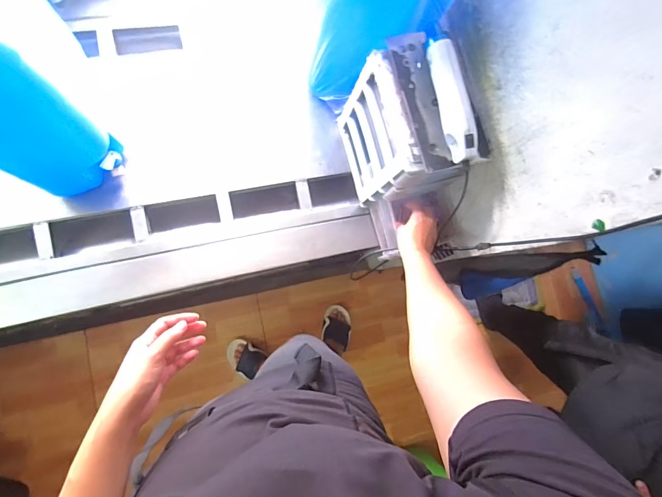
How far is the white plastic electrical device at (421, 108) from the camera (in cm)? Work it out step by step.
Endpoints: (389, 40), (436, 187)
Actual size ≈ 29.5 cm
Apparent size = √((436 - 389)² + (187 - 40)²) = 154 px
Focal length ≈ 350 px
Distance from the camera = focal length · actual size / apparent size = 350 · 29.5 / 154 = 67.0 cm
